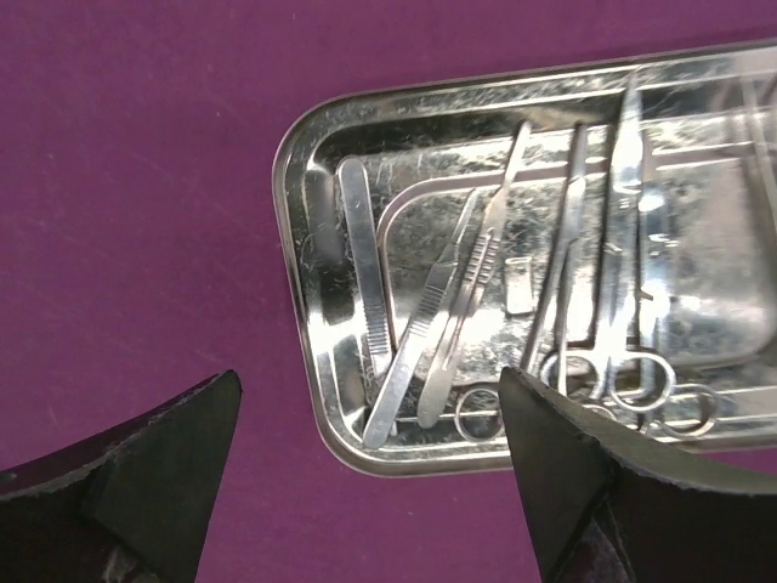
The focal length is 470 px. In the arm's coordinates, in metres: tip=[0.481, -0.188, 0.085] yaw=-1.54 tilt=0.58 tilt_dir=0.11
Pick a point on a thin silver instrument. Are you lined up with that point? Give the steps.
Thin silver instrument: pixel (425, 324)
Going straight down, the gripper lands at: (383, 315)
Offset right in the picture ≈ 0.018 m
Offset up in the picture ≈ -0.005 m
Picture right, in the arm's axes = (cos(yaw), sin(yaw)) = (cos(-1.54), sin(-1.54)) = (0.031, -1.000)
Picture up, in the arm's axes = (-sin(yaw), cos(yaw)) = (1.000, 0.031)
Move = offset right * picture right + offset up * picture up = 0.018 * (0.031, -1.000) + (-0.005) * (1.000, 0.031) = (-0.004, -0.018) m
Target = tip + move = (0.481, -0.188) + (-0.004, -0.018) = (0.477, -0.206) m
Distance to move = sqrt((-0.004)^2 + (-0.018)^2) = 0.018 m
Lined up (within 0.02 m)? 0.018 < 0.02, so yes
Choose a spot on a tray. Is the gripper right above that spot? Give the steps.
Tray: pixel (430, 145)
Going straight down, the gripper lands at: (383, 315)
Offset right in the picture ≈ 0.018 m
Offset up in the picture ≈ 0.070 m
Picture right, in the arm's axes = (cos(yaw), sin(yaw)) = (cos(-1.54), sin(-1.54)) = (0.031, -1.000)
Picture up, in the arm's axes = (-sin(yaw), cos(yaw)) = (1.000, 0.031)
Move = offset right * picture right + offset up * picture up = 0.018 * (0.031, -1.000) + 0.070 * (1.000, 0.031) = (0.071, -0.016) m
Target = tip + move = (0.481, -0.188) + (0.071, -0.016) = (0.552, -0.204) m
Distance to move = sqrt(0.071^2 + (-0.016)^2) = 0.073 m
Lined up (within 0.02 m)? 0.073 >= 0.02, so no
